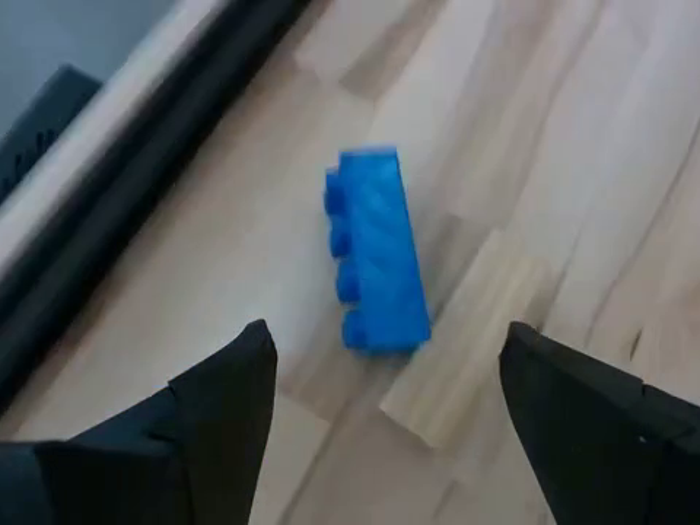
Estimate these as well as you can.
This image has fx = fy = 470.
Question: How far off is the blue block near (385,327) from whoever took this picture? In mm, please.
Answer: 140 mm

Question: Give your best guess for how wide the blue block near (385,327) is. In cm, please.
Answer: 2.4 cm

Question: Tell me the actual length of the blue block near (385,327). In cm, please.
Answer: 6.4 cm

